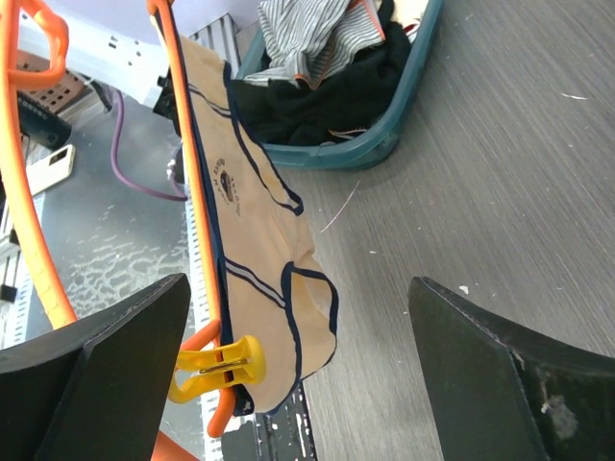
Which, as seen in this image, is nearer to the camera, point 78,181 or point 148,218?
point 148,218

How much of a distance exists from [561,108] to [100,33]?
1.723ft

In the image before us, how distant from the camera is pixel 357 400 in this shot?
16.25 inches

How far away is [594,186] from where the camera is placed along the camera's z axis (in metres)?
0.400

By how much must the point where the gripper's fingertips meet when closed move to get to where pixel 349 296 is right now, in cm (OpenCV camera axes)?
(5.1, 5.3, 31.3)

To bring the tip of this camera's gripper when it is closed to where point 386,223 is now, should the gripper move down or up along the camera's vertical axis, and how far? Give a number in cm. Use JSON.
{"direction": "up", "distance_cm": 2.8}

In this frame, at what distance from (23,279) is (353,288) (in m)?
0.619

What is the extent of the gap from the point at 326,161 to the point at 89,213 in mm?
485

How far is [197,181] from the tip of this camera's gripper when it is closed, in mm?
90

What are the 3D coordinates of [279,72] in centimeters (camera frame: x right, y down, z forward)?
(-3.6, -19.8, 52.4)

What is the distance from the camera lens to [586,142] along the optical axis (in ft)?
1.380

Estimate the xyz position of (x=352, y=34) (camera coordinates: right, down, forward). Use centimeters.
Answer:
(5.2, -23.0, 48.9)

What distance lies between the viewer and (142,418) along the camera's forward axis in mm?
109

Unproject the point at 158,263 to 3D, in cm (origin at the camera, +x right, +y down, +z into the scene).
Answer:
(-21.8, 4.9, 60.4)

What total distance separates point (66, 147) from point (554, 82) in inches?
33.28

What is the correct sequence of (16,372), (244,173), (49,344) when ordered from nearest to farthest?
(16,372) < (49,344) < (244,173)

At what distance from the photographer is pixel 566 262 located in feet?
1.261

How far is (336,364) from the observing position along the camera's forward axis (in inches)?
17.20

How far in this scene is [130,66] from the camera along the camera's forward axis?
49.5 cm

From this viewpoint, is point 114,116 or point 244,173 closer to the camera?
point 244,173

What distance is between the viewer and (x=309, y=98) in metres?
0.462

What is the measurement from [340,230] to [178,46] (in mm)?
297

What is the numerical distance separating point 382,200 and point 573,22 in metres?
0.299

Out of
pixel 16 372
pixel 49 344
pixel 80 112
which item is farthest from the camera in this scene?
pixel 80 112

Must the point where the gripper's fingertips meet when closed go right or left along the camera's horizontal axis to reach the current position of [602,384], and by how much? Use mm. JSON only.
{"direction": "right", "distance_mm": 43}

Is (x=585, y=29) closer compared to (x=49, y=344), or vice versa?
(x=49, y=344)

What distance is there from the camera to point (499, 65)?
19.67 inches
